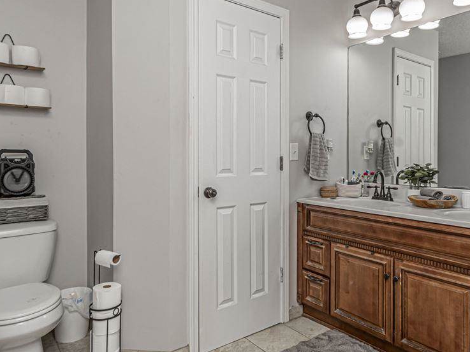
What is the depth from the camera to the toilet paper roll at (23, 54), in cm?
202.1
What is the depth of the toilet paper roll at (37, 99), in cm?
205.7
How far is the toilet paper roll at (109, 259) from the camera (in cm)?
173.1
